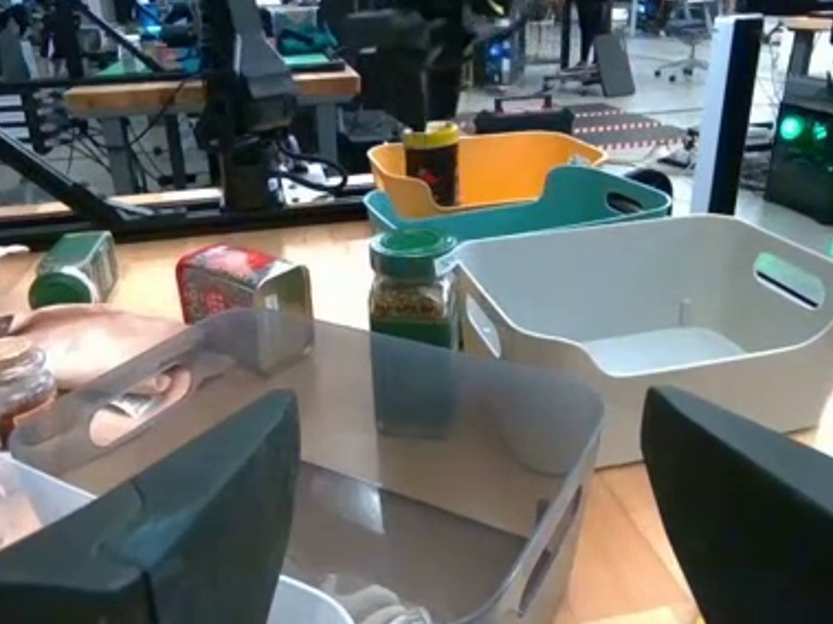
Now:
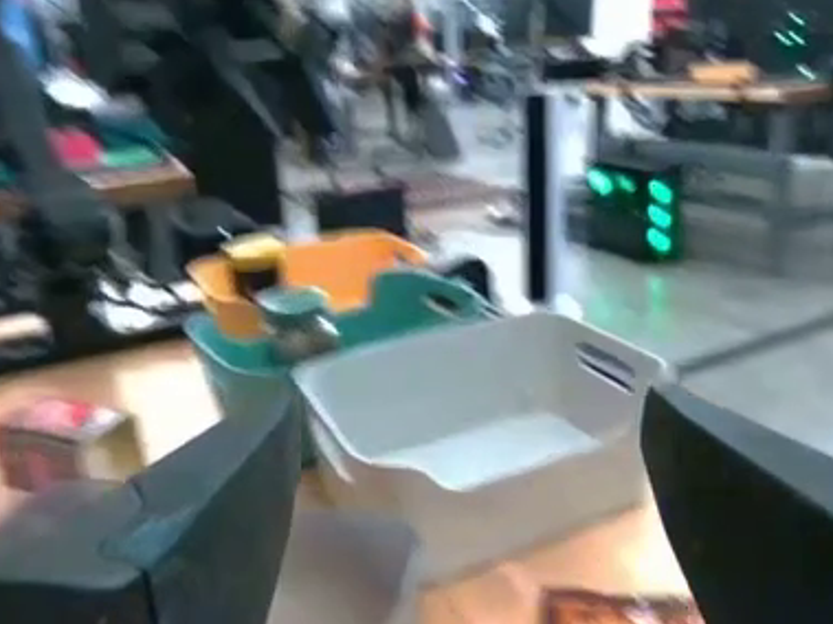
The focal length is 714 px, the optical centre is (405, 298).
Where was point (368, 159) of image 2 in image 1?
[534, 85]
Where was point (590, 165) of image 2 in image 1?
[779, 106]
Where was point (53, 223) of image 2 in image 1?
[248, 94]
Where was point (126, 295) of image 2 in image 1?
[300, 175]
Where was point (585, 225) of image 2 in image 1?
[764, 173]
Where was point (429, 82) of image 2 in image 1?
[610, 9]
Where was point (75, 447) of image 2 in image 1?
[254, 290]
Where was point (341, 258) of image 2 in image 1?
[515, 151]
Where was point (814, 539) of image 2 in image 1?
on the gripper
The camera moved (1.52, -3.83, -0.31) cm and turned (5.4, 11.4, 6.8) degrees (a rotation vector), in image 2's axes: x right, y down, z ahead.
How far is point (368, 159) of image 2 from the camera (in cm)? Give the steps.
Same point in image 1: (534, 85)
Lens distortion: small
With the camera's turn undone = (534, 85) rotated by (-5.4, -11.4, -6.8) degrees = (368, 154)
Shift in y = 154 - 159 = -5 px, too small to triangulate
Depth by eye ≈ 478.4 cm
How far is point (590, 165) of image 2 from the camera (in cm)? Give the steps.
Same point in image 1: (779, 106)
Lens distortion: small
With the camera's turn undone = (779, 106) rotated by (-5.4, -11.4, -6.8) degrees = (589, 157)
Shift in y = 157 - 165 = -8 px, too small to triangulate
Depth by eye ≈ 386.5 cm
